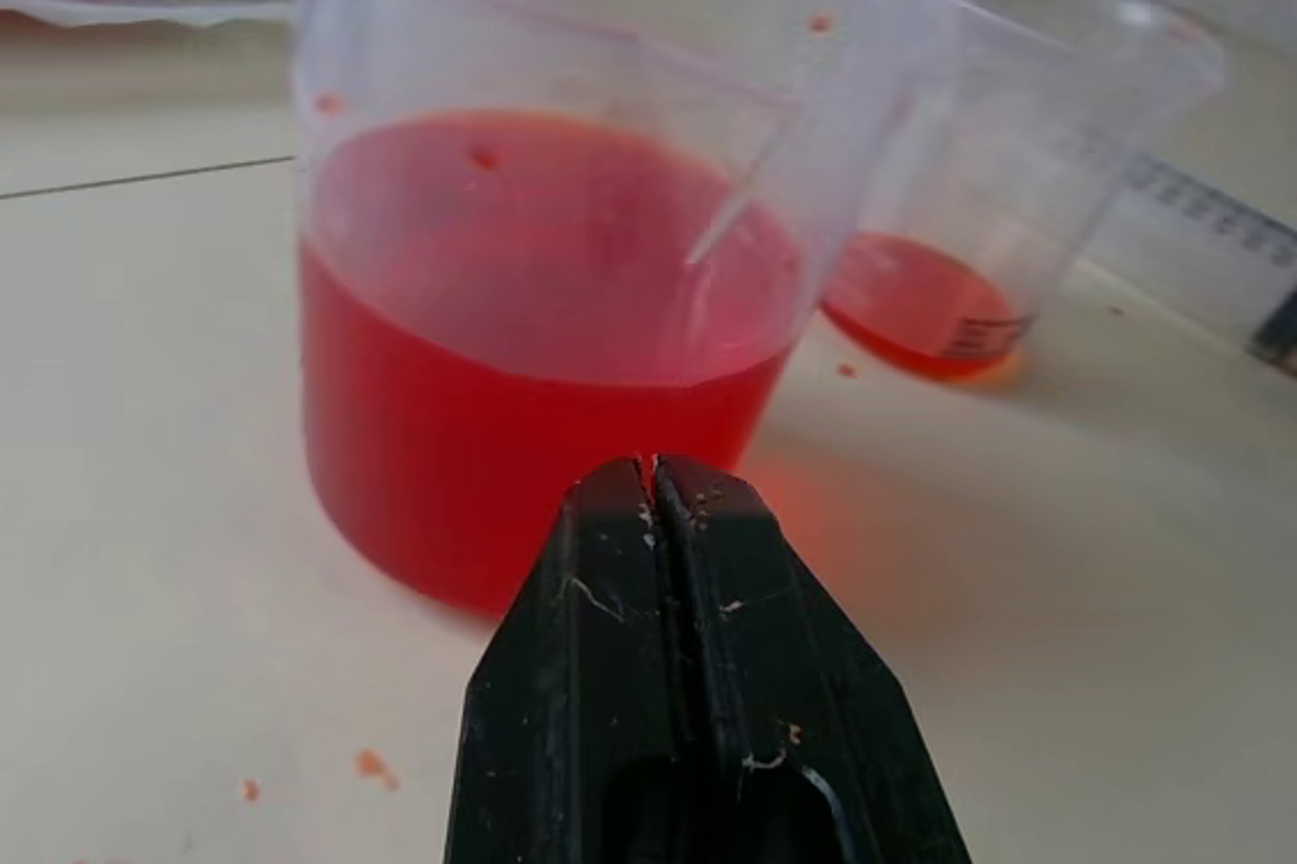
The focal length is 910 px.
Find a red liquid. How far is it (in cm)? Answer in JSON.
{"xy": [901, 296], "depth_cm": 23.9}
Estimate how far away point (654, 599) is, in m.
0.068
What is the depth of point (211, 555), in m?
0.161
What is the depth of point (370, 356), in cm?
13.4
